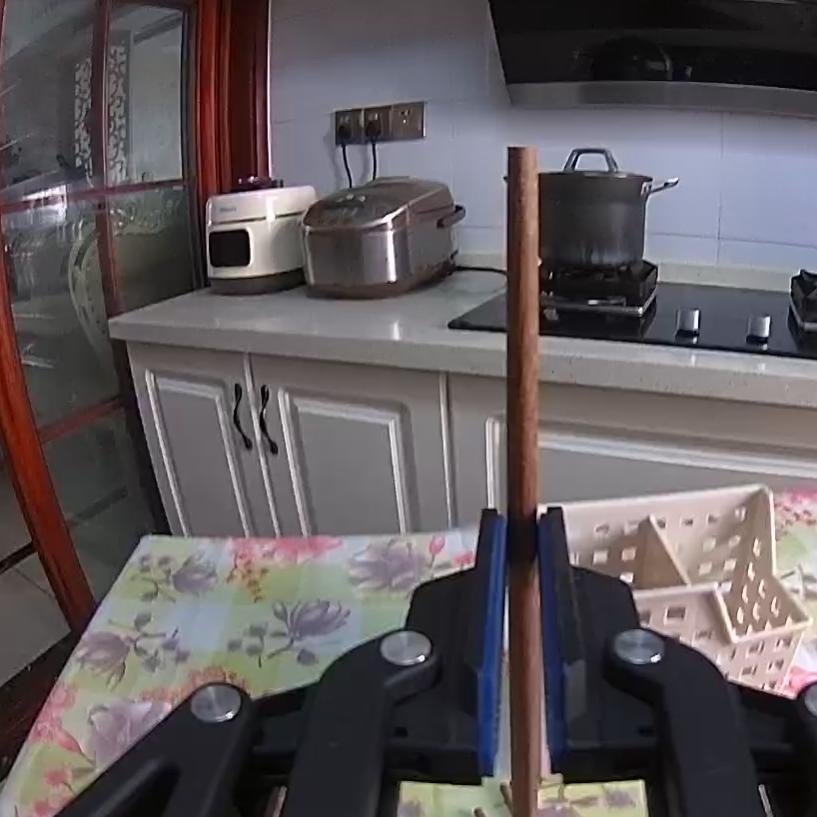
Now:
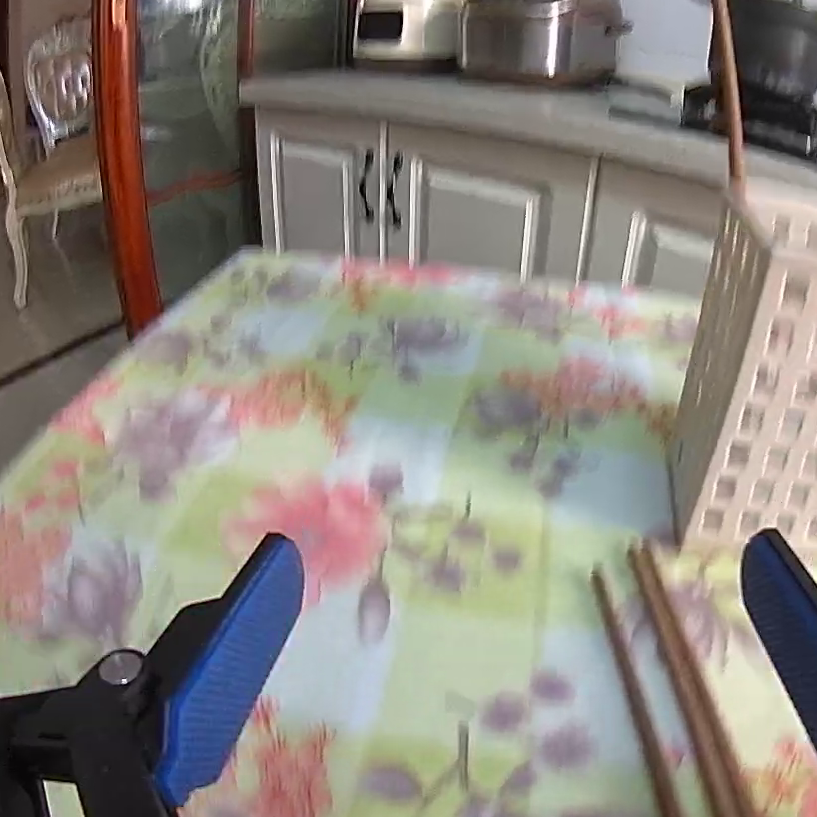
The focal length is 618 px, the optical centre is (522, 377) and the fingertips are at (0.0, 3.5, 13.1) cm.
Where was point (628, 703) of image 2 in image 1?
out of view
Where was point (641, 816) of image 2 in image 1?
out of view
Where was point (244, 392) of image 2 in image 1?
[179, 692]
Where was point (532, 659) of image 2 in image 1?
out of view
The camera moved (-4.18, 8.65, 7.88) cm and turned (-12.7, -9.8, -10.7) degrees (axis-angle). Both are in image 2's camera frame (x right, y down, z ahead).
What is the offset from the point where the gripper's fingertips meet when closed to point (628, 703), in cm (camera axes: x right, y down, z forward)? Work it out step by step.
Same point in image 1: out of view, so can't triangulate
Estimated depth ≈ 20.0 cm
Right of the camera ≈ 3.8 cm
Down from the camera ≈ 11.8 cm
From the fingertips = (right, down, depth) − fingertips = (3.8, 11.8, 20.0) − (0.0, 3.5, 13.1) = (3.8, 8.3, 6.9) cm
Between the fingers? no
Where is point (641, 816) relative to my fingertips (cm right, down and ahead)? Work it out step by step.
Same point in image 1: out of view, so can't triangulate
Estimated depth ≈ 16.1 cm
Right of the camera ≈ 3.9 cm
Down from the camera ≈ 14.3 cm
From the fingertips = (right, down, depth) − fingertips = (3.9, 14.3, 16.1) − (0.0, 3.5, 13.1) = (3.9, 10.8, 3.0) cm
Between the fingers? no
